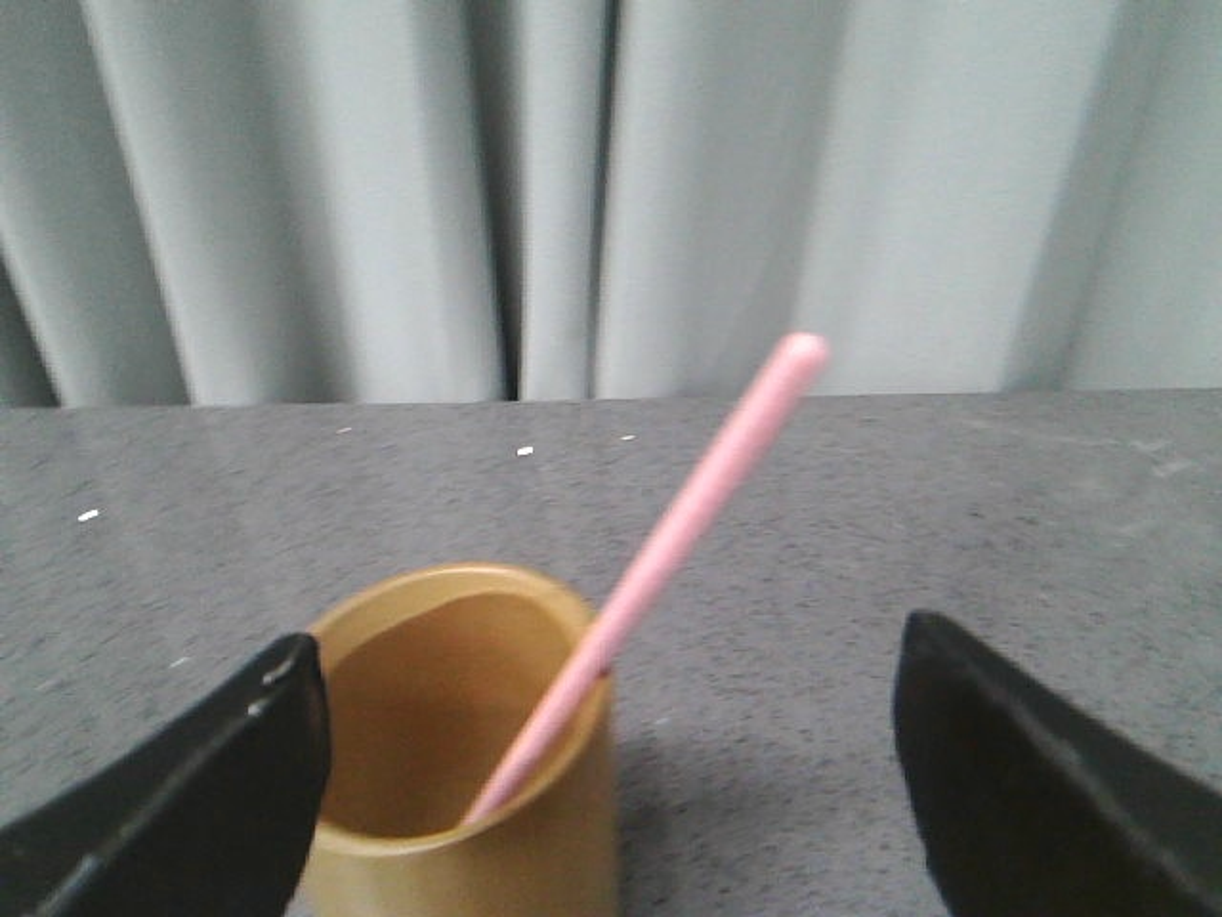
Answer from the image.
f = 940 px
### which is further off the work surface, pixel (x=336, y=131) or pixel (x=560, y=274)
Pixel (x=336, y=131).

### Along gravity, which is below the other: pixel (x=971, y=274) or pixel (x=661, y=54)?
Pixel (x=971, y=274).

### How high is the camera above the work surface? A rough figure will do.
~30 cm.

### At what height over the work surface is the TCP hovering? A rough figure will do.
~21 cm.

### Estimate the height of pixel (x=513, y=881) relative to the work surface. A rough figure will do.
~11 cm.

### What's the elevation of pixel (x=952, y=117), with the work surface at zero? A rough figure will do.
~16 cm.

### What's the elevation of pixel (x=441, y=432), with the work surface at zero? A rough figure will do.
~0 cm.

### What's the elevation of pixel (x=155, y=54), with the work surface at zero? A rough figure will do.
~20 cm.

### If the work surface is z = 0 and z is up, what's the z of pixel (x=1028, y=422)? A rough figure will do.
~0 cm.

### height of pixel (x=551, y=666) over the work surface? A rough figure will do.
~11 cm.

